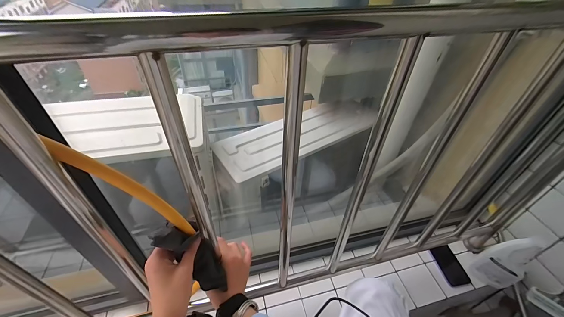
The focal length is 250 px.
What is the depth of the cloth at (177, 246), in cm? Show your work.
Edge pixels: (157, 229), (226, 290)
Actual span ≈ 14.5 cm
Span in pixels = √((226 − 157)² + (290 − 229)²) = 92 px
Depth = focal length × actual span ÷ span in pixels = 250 × 14.5 ÷ 92 = 39.4 cm
